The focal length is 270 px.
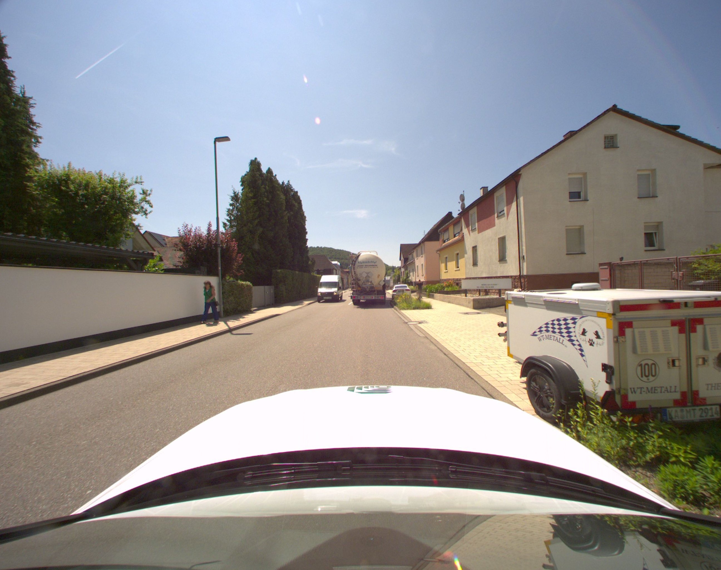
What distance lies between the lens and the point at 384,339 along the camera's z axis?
7.45m

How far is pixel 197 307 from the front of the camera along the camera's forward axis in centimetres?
1086

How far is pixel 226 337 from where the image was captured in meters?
8.30

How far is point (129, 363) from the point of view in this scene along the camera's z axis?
5450 millimetres

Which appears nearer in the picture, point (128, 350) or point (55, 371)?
point (55, 371)

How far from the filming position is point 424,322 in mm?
10281

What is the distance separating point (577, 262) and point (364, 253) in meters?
12.0

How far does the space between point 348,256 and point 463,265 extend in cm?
1101

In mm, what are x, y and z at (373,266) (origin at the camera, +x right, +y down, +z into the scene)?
(511, -1151, 18188)

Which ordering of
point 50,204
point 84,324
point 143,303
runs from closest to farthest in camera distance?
point 84,324, point 143,303, point 50,204

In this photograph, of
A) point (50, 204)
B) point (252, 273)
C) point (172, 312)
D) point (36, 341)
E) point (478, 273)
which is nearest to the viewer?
point (36, 341)

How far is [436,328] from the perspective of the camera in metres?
8.82

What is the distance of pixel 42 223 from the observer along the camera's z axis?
12.0 metres

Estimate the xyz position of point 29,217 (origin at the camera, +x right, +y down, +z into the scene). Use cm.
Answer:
(-1429, -275, 1145)

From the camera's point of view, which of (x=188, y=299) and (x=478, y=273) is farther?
(x=478, y=273)

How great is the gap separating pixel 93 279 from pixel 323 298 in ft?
60.2

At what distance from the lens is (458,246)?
24763mm

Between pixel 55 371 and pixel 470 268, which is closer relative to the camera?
pixel 55 371

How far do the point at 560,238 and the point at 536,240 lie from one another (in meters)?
1.27

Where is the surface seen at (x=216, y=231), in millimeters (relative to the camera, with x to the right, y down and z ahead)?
(-7073, -2438, 12835)

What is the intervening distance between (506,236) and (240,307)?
1568 cm

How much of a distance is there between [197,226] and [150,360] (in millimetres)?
8359

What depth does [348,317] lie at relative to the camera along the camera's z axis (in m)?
12.8
